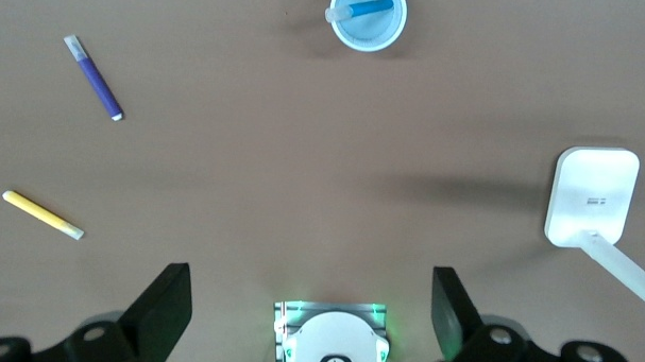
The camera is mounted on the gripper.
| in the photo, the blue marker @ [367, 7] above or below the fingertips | above |
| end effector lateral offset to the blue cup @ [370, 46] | right: 0.048 m |
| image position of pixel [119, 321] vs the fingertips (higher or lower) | lower |
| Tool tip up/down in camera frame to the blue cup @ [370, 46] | up |
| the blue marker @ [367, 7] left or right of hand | right |
